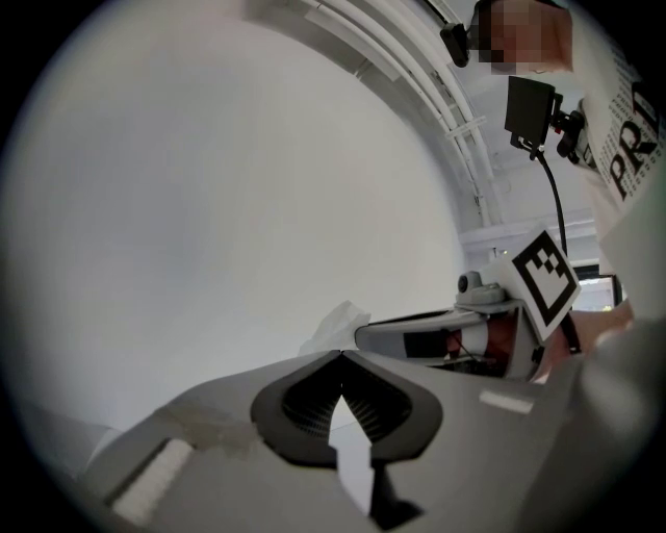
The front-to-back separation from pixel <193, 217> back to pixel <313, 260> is 15 centimetres.
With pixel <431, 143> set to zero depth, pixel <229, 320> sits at -96 centimetres.
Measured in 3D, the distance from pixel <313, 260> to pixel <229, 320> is 23 centimetres.
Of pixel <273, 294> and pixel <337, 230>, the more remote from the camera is pixel <337, 230>.
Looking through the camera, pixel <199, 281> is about 25 centimetres away.
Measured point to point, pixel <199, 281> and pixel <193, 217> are 13 centimetres apart.
